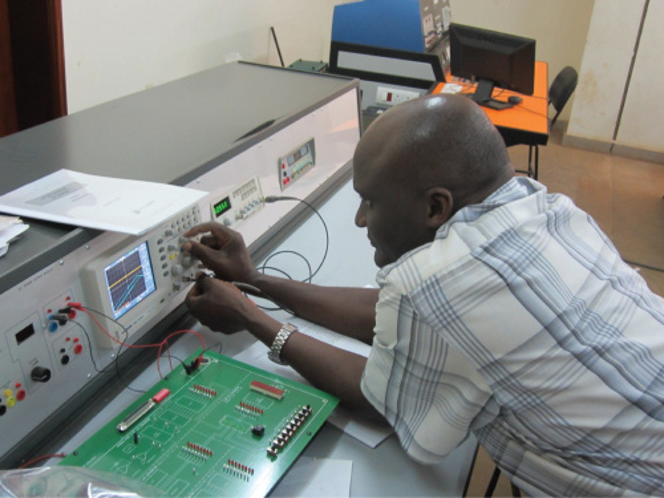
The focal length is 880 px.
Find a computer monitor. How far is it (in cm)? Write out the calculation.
Position in the image: (492, 61)
Endpoints: (449, 35), (533, 84)
Span in the image = √((533 − 449)² + (84 − 35)²) = 97 px
Actual span ≈ 36.6 cm
Distance from the camera = focal length × actual span / span in the image = 880 × 36.6 / 97 = 332.0 cm
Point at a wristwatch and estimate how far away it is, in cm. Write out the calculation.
Position in the image: (280, 344)
Endpoints: (274, 361), (288, 323)
Span in the image = √((288 − 274)² + (361 − 323)²) = 40 px
Actual span ≈ 7.1 cm
Distance from the camera = focal length × actual span / span in the image = 880 × 7.1 / 40 = 156.2 cm
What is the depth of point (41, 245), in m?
1.317
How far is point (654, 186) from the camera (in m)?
4.366
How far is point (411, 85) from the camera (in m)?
3.348
